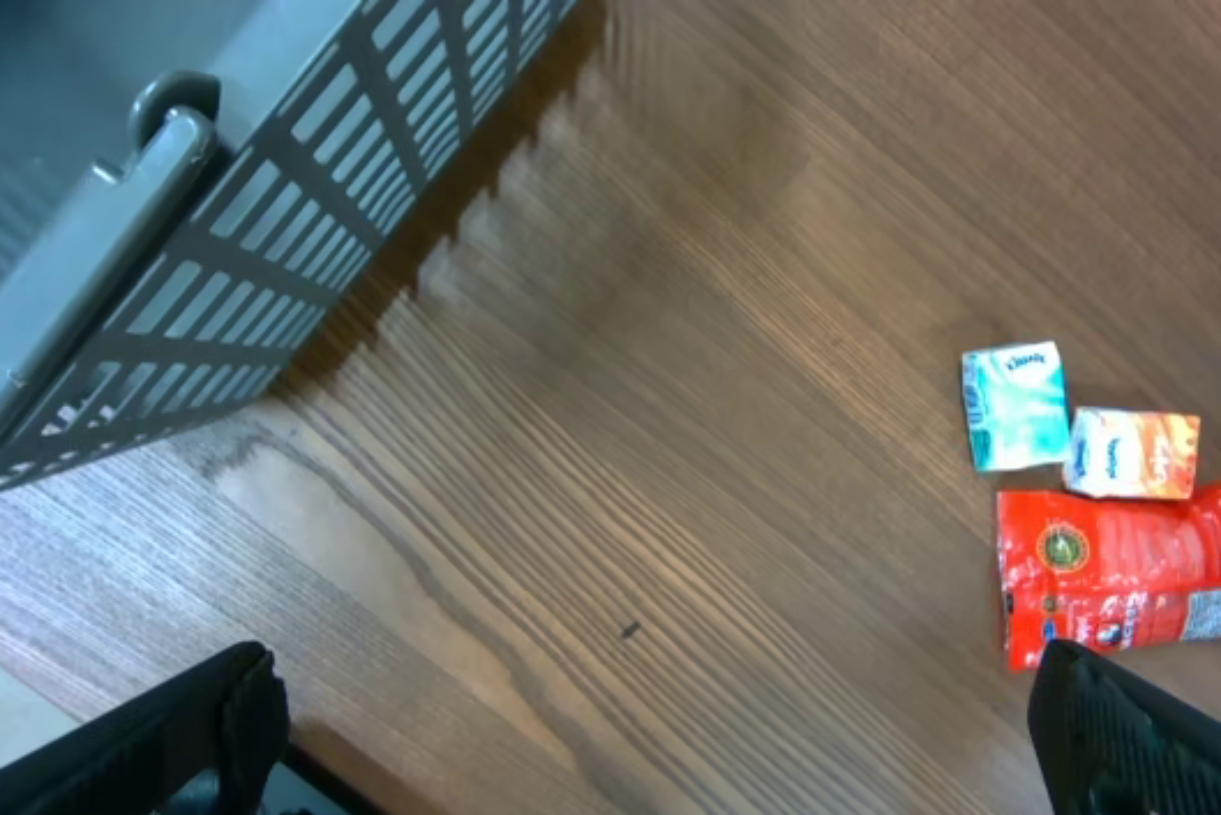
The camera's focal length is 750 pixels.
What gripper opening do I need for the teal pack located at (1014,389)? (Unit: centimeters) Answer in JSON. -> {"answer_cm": 5.5}
